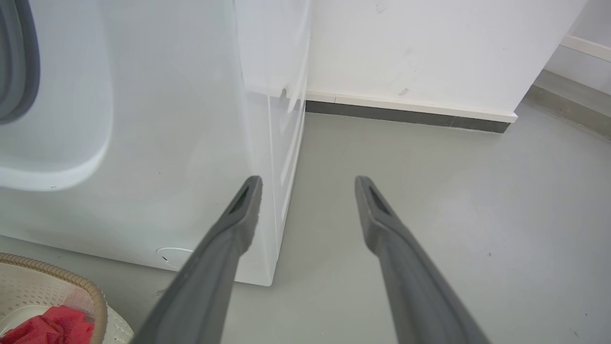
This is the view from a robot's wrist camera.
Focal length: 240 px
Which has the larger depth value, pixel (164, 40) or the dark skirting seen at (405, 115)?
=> the dark skirting seen at (405, 115)
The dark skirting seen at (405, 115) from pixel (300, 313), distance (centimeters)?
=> 66.7 cm
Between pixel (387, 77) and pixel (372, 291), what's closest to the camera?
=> pixel (372, 291)
